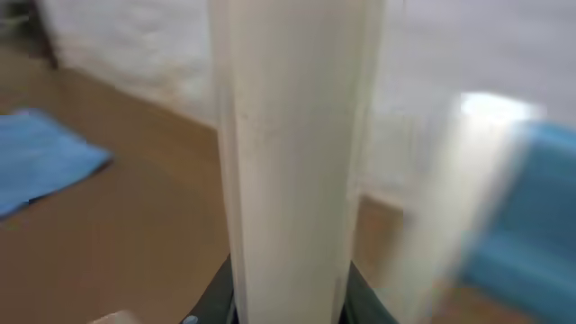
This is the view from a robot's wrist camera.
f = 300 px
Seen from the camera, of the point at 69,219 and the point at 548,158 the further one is the point at 69,219.
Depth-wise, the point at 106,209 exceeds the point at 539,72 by 119 mm.
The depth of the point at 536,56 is 297 mm.
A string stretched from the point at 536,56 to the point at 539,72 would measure 17 mm.
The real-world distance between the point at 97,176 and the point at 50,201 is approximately 70 mm.
